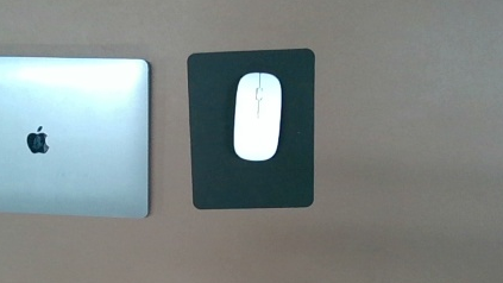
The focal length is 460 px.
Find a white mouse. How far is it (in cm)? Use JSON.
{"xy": [258, 90], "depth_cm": 58.9}
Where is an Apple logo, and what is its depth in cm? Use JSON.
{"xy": [37, 140], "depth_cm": 61.9}
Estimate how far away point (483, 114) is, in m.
0.60
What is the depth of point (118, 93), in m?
0.60
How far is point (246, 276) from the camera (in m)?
0.66
